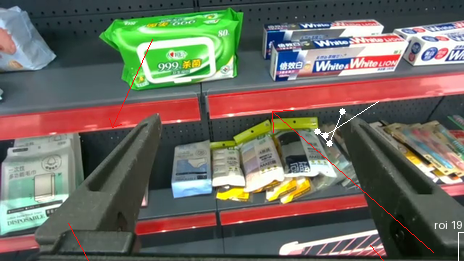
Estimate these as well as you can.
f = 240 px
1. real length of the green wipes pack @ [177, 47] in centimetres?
Tip to tip, the green wipes pack @ [177, 47] measures about 18.8 cm.
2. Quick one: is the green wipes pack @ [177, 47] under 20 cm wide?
Yes.
